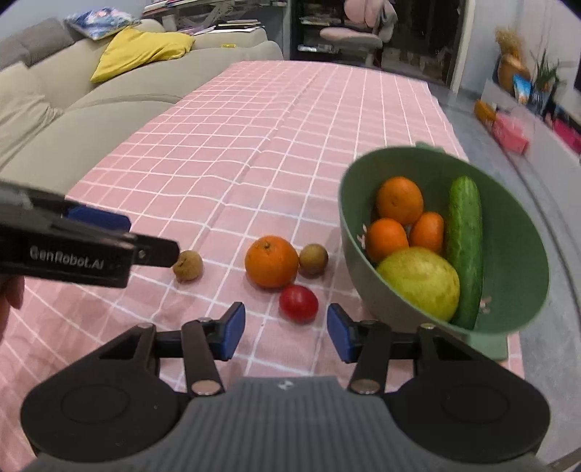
[request] Can you measure pixel <365, 406> to pixel <208, 80>? Give it in cm. Reply in plain English.
[reply] The real-world distance between pixel <365, 406> and pixel <208, 80> is approximately 88.1 centimetres.
[request] Can you measure pixel <374, 188> to pixel <405, 310>? Give it in cm. Reply in plain English.
[reply] The real-world distance between pixel <374, 188> and pixel <405, 310> is approximately 13.9 centimetres.
[request] Can you measure pixel <196, 27> to pixel <153, 348>? Give it in cm. Reply in plain English.
[reply] The real-world distance between pixel <196, 27> and pixel <153, 348> is approximately 183.5 centimetres.
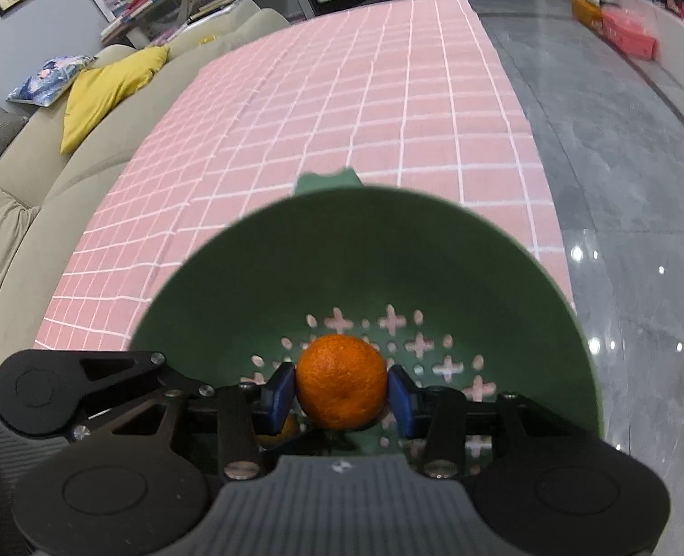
[request] Can you measure pixel <322, 115> to pixel <356, 445>? Give it in cm. Reply in plain English.
[reply] The real-world distance between pixel <322, 115> and pixel <356, 445> is approximately 31.8 centimetres.
[request] Can you measure pixel <519, 64> to pixel <487, 388>? Give it in cm. Reply in plain English.
[reply] The real-world distance between pixel <519, 64> and pixel <487, 388> is approximately 134.1 centimetres.
[request] Can you measure pixel <256, 57> to pixel <168, 26>? Give it in cm. Reply in plain English.
[reply] The real-world distance between pixel <256, 57> and pixel <168, 26> is approximately 132.3 centimetres.
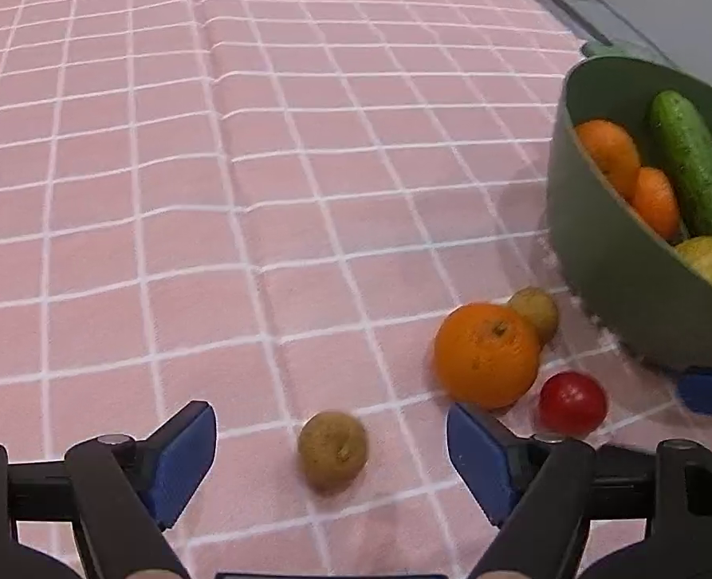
[request] Can you measure pixel <194, 324> to pixel <271, 526>? Give it in cm. Reply in plain English.
[reply] The real-world distance between pixel <194, 324> and pixel <271, 526> is approximately 9.2 centimetres.
[request] Can you measure pixel <457, 281> to pixel <306, 41>? Give it in cm. Reply in plain English.
[reply] The real-world distance between pixel <457, 281> and pixel <306, 41> is approximately 22.6 centimetres.
[request] Can you measure pixel <13, 234> to pixel <426, 423>? Give it in cm. Reply in plain English.
[reply] The real-world distance between pixel <13, 234> and pixel <426, 423> is approximately 21.3 centimetres.
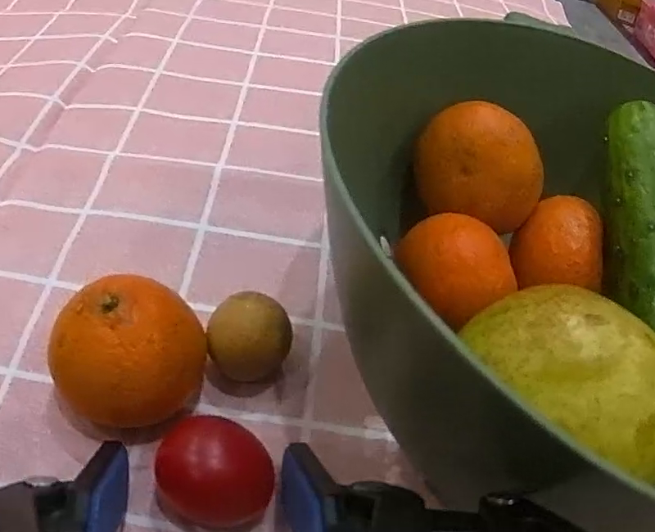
[request] Can you measure pixel <450, 212> to pixel <437, 398>? Give it in cm. Reply in plain English.
[reply] The real-world distance between pixel <450, 212> and pixel <437, 398> is approximately 10.0 centimetres.
[request] Can you measure pixel <60, 426> to pixel <240, 218>? Give it in cm. Reply in plain English.
[reply] The real-world distance between pixel <60, 426> and pixel <240, 218> is approximately 10.7 centimetres.
[request] Can you measure pixel <553, 517> to pixel <313, 296>? Give it in cm. Reply in plain English.
[reply] The real-world distance between pixel <553, 517> and pixel <313, 296> is approximately 13.3 centimetres.
